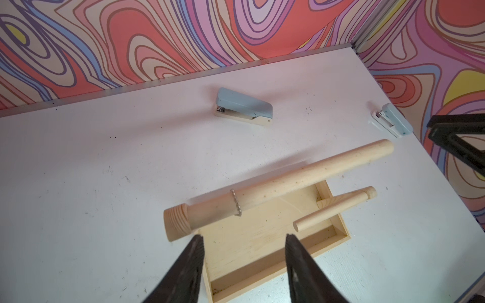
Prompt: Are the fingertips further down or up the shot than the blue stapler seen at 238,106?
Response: In the shot, the fingertips appear further down.

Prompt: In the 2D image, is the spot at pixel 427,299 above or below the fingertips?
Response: In the 2D image, the spot at pixel 427,299 is below the fingertips.

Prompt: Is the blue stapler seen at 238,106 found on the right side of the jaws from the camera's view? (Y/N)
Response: N

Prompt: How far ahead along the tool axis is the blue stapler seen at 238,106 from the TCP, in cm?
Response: 34.3 centimetres or so.

